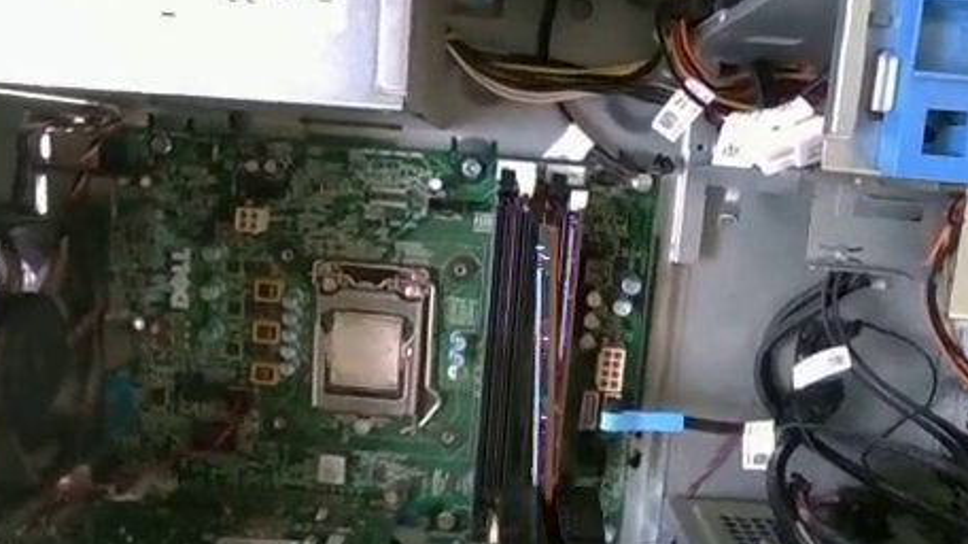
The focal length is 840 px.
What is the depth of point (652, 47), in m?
0.355
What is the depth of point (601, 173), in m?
0.351
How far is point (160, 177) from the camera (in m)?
0.359
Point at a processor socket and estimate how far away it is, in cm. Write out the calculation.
Pixel: (376, 311)
Endpoints: (372, 264), (372, 417)
Apparent size = 417 - 264 = 153 px
Physical size: about 6.7 cm
Distance = focal length * physical size / apparent size = 840 * 6.7 / 153 = 36.8 cm
